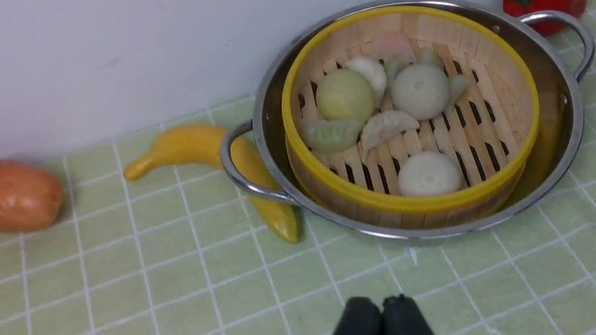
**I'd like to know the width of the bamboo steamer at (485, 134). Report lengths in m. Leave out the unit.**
0.209

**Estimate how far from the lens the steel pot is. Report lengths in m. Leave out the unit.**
0.528

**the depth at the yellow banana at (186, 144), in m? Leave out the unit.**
0.552

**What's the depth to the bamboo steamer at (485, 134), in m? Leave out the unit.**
0.529

